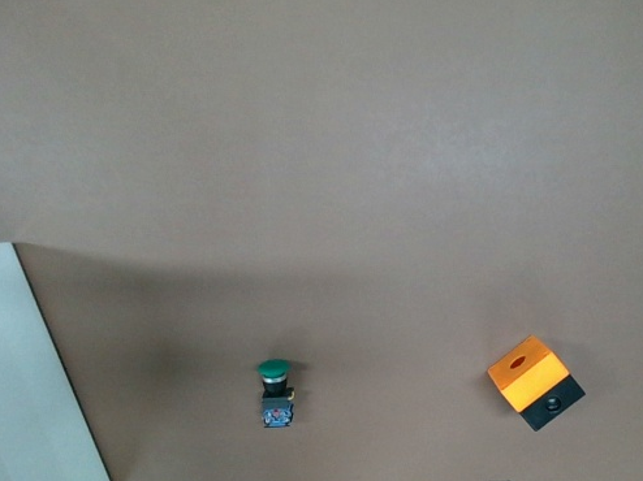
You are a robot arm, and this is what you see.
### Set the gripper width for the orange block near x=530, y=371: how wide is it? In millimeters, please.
Around 72 mm, I'd say.

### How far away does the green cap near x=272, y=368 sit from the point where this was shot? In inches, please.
The depth is 23.9 in.

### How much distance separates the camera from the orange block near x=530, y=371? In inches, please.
21.8 in, roughly.

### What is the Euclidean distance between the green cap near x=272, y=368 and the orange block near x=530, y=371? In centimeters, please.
Around 29.9 cm.

